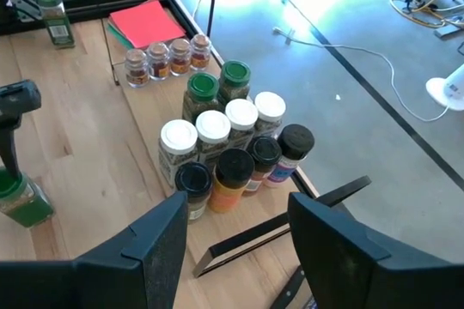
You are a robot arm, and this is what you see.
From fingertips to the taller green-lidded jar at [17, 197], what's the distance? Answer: ~0.335 m
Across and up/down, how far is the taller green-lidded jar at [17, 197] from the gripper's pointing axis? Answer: 0.247 m to the left and 0.109 m down
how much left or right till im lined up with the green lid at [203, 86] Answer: 0.025 m to the left
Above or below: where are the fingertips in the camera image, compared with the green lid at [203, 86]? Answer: below
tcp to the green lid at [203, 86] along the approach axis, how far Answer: ~0.299 m
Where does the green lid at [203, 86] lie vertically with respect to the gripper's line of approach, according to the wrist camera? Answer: 0.010 m up
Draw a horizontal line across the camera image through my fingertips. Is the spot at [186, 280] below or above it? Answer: below
